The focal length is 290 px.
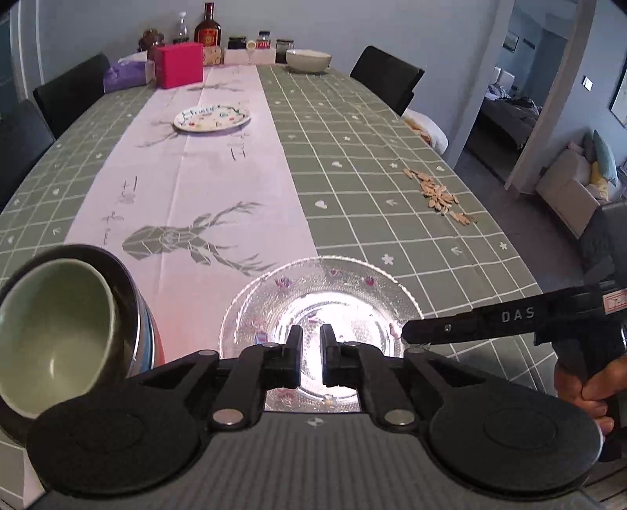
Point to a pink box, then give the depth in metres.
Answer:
[178,65], 0.573 metres

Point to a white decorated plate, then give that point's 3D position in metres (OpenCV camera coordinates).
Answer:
(211, 117), at (-0.190, -0.267, 0.470)

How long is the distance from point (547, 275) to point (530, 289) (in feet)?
5.41

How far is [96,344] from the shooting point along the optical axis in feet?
0.46

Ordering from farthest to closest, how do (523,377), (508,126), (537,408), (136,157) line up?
(508,126)
(136,157)
(523,377)
(537,408)

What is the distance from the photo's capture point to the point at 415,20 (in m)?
0.86

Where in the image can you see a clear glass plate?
(321,297)

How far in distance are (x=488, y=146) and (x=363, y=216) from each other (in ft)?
10.67

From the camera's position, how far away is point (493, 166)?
91.86 inches

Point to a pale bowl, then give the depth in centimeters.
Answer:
(308, 60), 72.9 centimeters

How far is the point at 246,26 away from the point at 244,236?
3.205ft

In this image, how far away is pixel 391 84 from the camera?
0.67 metres

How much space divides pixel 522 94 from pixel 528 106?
1.71 metres

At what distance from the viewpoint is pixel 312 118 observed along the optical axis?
0.52 m

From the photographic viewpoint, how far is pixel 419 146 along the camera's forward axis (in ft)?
1.67

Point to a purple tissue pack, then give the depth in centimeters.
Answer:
(125, 72), 57.8 centimeters

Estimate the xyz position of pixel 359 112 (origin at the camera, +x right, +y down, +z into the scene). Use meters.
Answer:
(0.099, -0.330, 0.581)

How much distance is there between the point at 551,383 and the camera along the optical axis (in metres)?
0.22

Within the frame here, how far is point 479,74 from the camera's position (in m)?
1.08

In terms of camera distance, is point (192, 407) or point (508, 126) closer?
point (192, 407)

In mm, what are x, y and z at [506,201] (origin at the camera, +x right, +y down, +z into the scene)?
(1518, -478, 1926)

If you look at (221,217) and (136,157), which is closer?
(221,217)
